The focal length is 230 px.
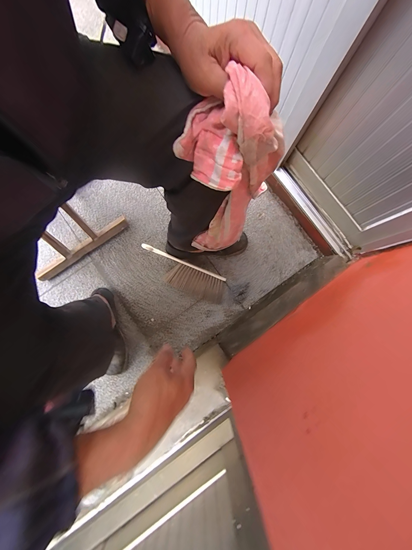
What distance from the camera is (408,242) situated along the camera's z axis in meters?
0.529

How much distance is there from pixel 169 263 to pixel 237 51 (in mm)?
560

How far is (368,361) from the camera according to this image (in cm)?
51.6

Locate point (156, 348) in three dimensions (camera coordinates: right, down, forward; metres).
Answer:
(-0.153, 0.228, 0.715)

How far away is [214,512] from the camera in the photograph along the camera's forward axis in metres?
0.423

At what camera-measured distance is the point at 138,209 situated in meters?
0.760

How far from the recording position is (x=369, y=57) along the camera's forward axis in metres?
0.432

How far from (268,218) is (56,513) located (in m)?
0.772

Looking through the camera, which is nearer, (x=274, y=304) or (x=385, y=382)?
(x=385, y=382)

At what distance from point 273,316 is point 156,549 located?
0.531 m

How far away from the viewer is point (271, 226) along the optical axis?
2.528ft

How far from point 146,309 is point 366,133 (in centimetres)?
72.1

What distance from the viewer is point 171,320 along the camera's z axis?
0.730m

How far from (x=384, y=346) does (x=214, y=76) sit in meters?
0.593

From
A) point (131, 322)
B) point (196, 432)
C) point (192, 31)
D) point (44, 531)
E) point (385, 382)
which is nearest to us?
point (44, 531)

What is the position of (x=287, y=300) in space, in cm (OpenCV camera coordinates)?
(23.3, 7.2, 66.2)

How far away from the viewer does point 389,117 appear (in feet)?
1.503

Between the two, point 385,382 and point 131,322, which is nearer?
point 385,382

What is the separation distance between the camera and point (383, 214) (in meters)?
0.555

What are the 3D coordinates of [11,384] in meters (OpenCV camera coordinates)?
(-0.244, 0.137, 0.290)

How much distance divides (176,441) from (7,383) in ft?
1.496

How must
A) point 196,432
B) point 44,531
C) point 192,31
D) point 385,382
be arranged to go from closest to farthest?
point 44,531 → point 192,31 → point 385,382 → point 196,432

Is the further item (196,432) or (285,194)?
(285,194)
